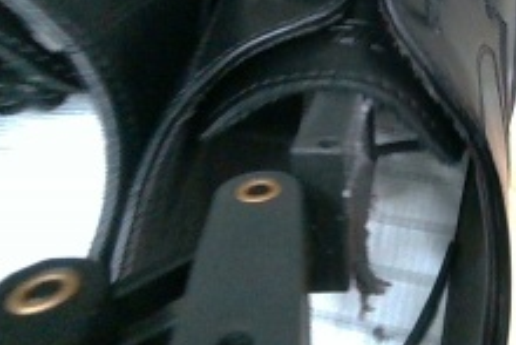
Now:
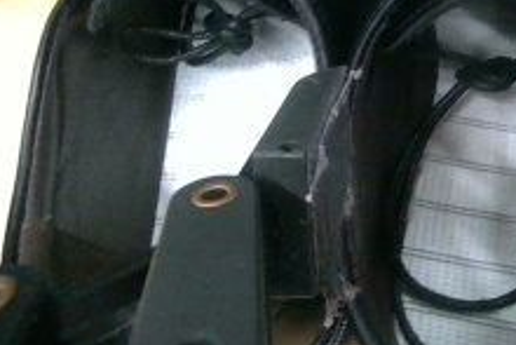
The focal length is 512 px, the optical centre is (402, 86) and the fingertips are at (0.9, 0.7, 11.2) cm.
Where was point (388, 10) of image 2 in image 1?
[192, 98]
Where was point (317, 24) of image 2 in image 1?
[112, 103]
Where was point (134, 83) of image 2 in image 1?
out of view
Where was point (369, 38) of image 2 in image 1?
[168, 127]
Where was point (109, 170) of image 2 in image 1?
out of view
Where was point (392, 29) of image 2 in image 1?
[204, 116]
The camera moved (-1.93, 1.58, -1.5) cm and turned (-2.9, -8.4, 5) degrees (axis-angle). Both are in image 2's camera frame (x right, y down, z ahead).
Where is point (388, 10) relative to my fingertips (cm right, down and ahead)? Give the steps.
In image 1: (192, 98)
Lens distortion: small
Without the rotation = (192, 98) rotated by (2.9, 8.4, -5) degrees = (276, 86)
Shift in x = 276 - 388 = -112 px
Pixels from centre = 276 - 402 = -126 px
Depth = (focal length * move right - pixels from centre * move ahead) / shift = (512 * (-1.93) - (-126) * (-1.5)) / (-112) = (-988.16 - 189) / (-112) = -1177.16 / (-112) = 10.5 cm
Right of the camera = (x - centre x) * depth / focal length = (388 - 402) * 10.5 / 512 = -0.3 cm
Down from the camera = (y - centre y) * depth / focal length = (10 - 86) * 10.5 / 512 = -1.6 cm
From the fingertips = (right, down, depth) - fingertips = (-0.3, -1.6, 10.5) - (0.9, 0.7, 11.2) = (-1.2, -2.3, -0.7) cm
Is that point where the fingertips would close? no
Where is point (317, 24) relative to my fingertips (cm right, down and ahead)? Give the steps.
In image 1: (112, 103)
Lens distortion: small
Without the rotation = (112, 103) rotated by (2.9, 8.4, -5) degrees = (206, 97)
Shift in x = 206 - 317 = -111 px
Pixels from centre = 206 - 402 = -196 px
Depth = (focal length * move right - pixels from centre * move ahead) / shift = (512 * (-1.93) - (-196) * (-1.5)) / (-111) = (-988.16 - 294) / (-111) = -1282.16 / (-111) = 11.6 cm
Right of the camera = (x - centre x) * depth / focal length = (317 - 402) * 11.6 / 512 = -1.9 cm
Down from the camera = (y - centre y) * depth / focal length = (24 - 86) * 11.6 / 512 = -1.4 cm
From the fingertips = (right, down, depth) - fingertips = (-1.9, -1.4, 11.6) - (0.9, 0.7, 11.2) = (-2.8, -2.1, 0.4) cm
Is that point where the fingertips would close? no
